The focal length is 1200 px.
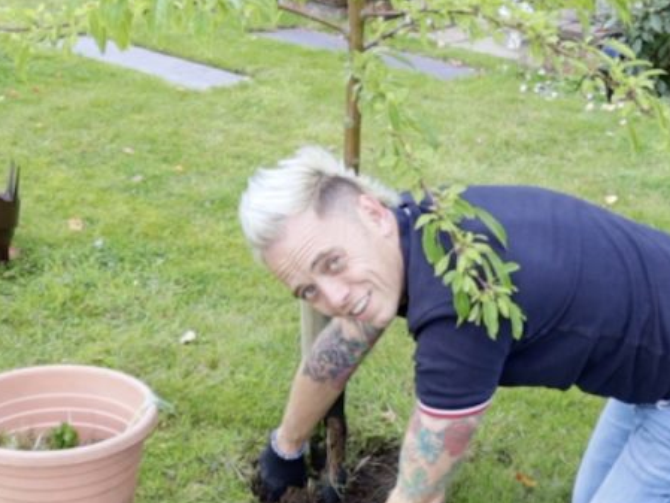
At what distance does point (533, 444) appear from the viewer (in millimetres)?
3470

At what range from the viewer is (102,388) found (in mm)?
2972

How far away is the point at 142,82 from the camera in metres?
7.02

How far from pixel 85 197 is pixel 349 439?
2216 mm

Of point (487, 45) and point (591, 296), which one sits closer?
point (591, 296)

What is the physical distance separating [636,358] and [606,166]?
3.37 metres

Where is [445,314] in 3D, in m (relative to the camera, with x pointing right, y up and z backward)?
(0.20, -0.12, -2.22)

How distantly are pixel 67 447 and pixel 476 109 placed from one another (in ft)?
13.5

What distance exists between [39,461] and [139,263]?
6.79ft

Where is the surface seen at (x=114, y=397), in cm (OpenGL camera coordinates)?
(-55, -36, -297)

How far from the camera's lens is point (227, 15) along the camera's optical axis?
1.90 meters

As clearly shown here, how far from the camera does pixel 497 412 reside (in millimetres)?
3626

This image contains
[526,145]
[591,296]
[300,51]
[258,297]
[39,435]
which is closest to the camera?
[591,296]

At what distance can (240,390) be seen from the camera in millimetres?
3691

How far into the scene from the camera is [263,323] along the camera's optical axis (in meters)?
4.13

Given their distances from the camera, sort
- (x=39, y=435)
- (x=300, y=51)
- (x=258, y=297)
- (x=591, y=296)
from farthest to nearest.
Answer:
(x=300, y=51)
(x=258, y=297)
(x=39, y=435)
(x=591, y=296)

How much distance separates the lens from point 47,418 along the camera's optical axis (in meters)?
2.95

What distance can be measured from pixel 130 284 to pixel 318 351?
1.65 metres

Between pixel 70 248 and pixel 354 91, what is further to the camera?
pixel 70 248

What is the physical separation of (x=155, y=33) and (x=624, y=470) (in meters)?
1.51

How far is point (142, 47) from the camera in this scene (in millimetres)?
7921

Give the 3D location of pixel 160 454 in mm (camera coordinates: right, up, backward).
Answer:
(-492, -572, -3361)

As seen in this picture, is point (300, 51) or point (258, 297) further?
point (300, 51)
